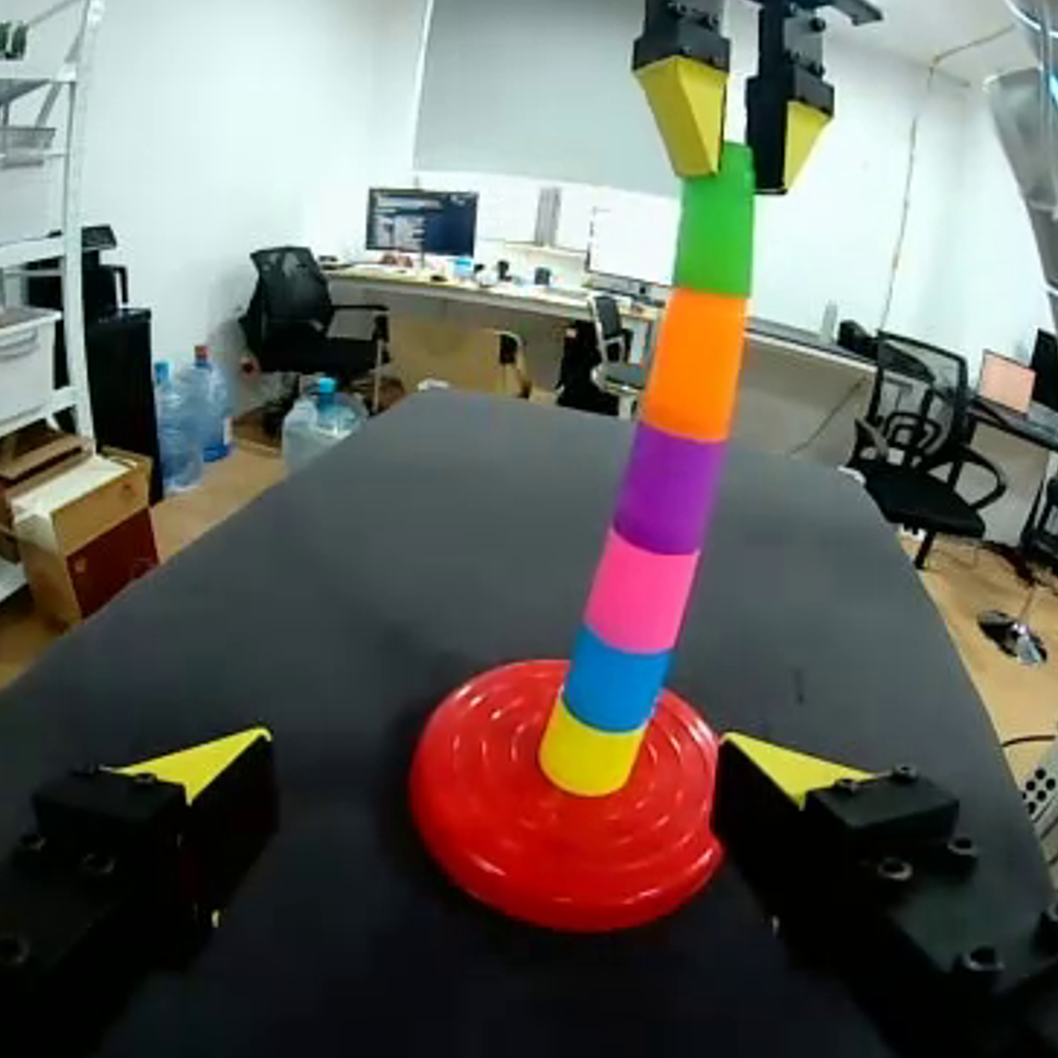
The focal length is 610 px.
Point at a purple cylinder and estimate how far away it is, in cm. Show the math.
Pixel: (669, 486)
Edges: (653, 551), (682, 436)
Apparent span = √((682 - 653)² + (551 - 436)²) = 119 px
Real span ≈ 4.5 cm
Depth = focal length · real span / apparent span = 610 · 4.5 / 119 = 23.1 cm
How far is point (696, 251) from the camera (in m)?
0.186
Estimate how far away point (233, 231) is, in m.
2.394
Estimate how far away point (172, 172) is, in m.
1.922
